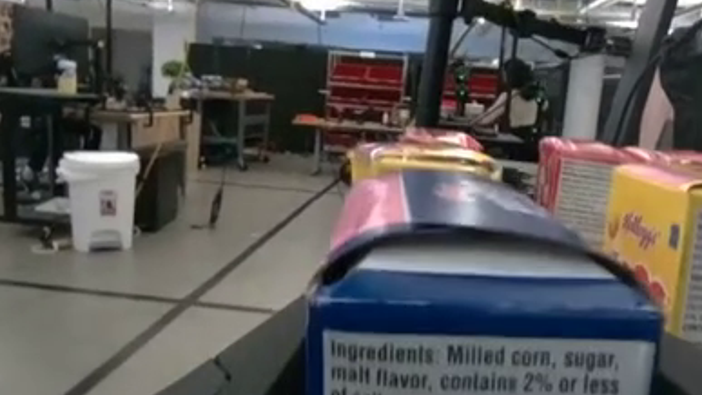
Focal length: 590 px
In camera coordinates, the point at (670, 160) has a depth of 0.293 m.
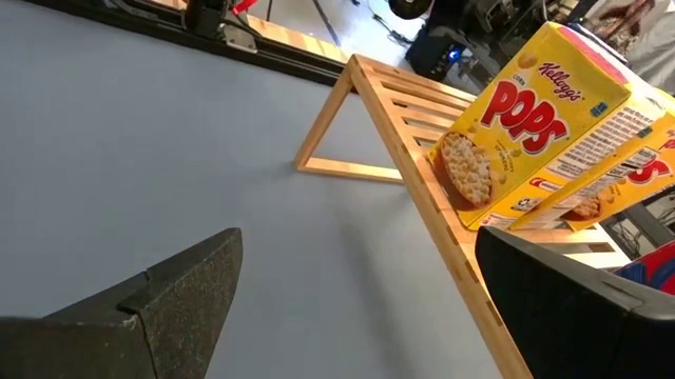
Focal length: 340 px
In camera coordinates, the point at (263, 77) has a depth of 0.558 m.
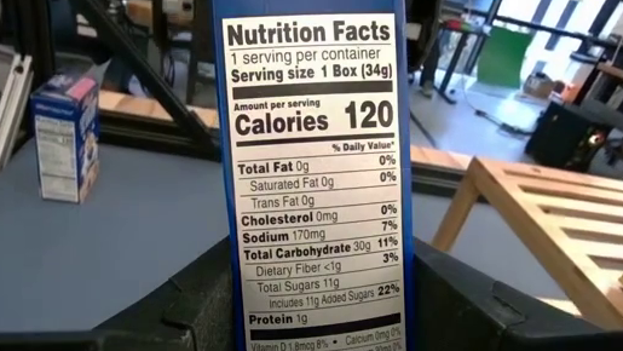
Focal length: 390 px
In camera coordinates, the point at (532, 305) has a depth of 0.066 m.
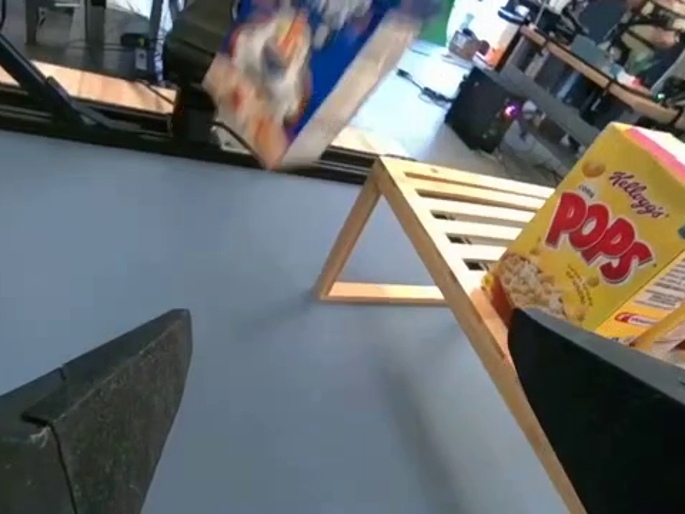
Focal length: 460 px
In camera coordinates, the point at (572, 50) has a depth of 3.150 m.
